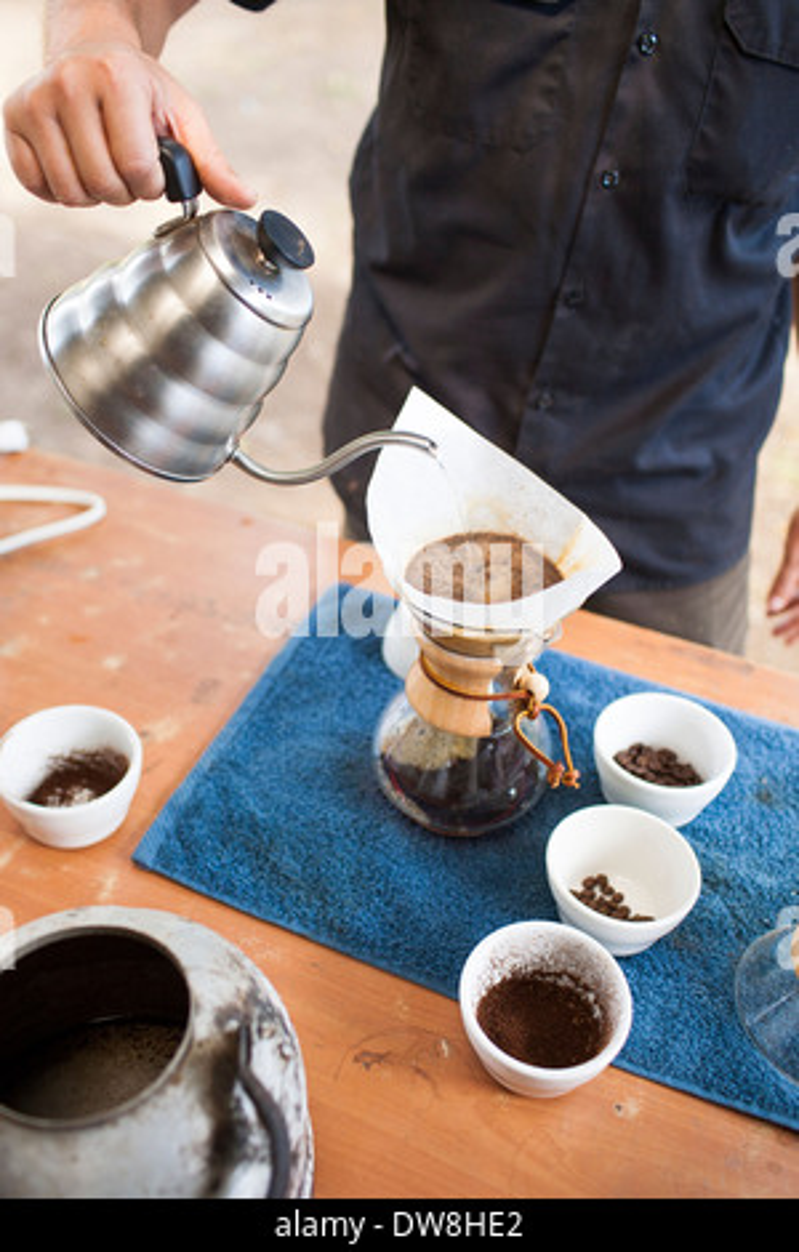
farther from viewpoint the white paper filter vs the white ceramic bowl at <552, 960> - the white paper filter
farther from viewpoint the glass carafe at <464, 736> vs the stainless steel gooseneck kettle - the glass carafe
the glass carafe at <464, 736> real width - 10.2 cm
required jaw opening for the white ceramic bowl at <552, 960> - 9.0 cm
